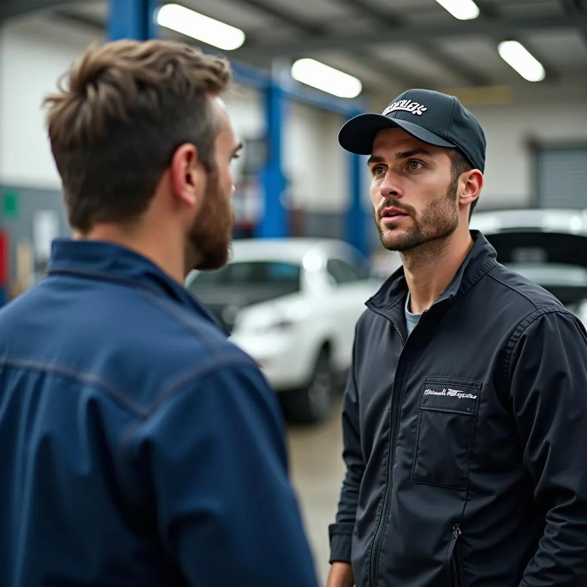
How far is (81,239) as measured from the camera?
1.16 metres

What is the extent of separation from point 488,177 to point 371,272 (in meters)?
6.20

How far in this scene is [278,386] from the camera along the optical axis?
6.81 meters

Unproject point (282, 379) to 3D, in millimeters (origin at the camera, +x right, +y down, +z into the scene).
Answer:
(-88, 717, 6742)

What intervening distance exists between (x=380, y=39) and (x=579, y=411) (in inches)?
397

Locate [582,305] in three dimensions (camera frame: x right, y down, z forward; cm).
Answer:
(159, 6, 446)

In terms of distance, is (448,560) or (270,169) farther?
(270,169)

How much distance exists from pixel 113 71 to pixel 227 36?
424 inches

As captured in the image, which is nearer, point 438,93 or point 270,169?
point 438,93

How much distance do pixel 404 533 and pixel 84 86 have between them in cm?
113

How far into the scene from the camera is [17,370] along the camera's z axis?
3.65 feet

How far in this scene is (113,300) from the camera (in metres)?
1.09

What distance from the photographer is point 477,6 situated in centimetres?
972

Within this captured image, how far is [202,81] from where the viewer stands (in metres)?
1.17

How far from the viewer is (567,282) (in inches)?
187

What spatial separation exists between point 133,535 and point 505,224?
360 centimetres

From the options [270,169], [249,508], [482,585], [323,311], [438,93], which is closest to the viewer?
[249,508]

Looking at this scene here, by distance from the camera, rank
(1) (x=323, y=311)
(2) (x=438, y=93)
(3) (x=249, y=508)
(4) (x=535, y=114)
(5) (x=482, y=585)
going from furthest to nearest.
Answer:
1. (4) (x=535, y=114)
2. (1) (x=323, y=311)
3. (2) (x=438, y=93)
4. (5) (x=482, y=585)
5. (3) (x=249, y=508)

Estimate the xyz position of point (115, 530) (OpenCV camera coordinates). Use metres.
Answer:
(-0.22, 0.29, 1.01)

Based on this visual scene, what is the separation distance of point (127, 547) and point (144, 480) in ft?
0.29

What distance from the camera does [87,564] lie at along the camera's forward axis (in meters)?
1.01

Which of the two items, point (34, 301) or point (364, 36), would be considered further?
point (364, 36)

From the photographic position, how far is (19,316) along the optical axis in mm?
1156
